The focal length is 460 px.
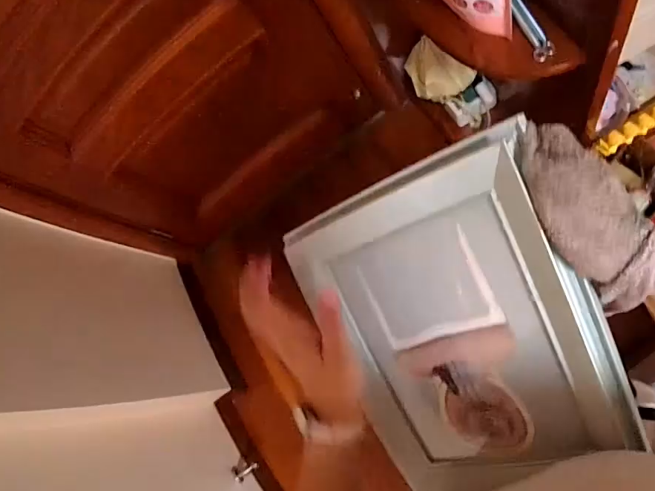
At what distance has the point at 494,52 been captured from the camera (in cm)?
67.4

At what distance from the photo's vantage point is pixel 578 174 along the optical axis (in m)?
0.25

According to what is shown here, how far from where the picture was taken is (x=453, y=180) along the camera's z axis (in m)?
0.33

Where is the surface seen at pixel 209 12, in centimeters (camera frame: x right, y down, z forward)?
(-30.1, -48.9, 89.0)

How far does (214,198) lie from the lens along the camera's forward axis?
63.53 inches

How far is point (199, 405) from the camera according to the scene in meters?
1.41

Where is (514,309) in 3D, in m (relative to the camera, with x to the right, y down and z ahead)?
(0.143, 0.051, 0.327)

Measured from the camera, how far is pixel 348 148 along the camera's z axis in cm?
167.9

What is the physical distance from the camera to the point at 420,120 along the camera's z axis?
5.295 ft

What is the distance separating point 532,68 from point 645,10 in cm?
34.5

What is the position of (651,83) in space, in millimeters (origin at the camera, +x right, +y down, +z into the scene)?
(976, -535, 1094)

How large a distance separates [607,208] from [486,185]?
0.09 m

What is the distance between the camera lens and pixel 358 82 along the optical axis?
1333 millimetres

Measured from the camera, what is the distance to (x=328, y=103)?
1395 mm
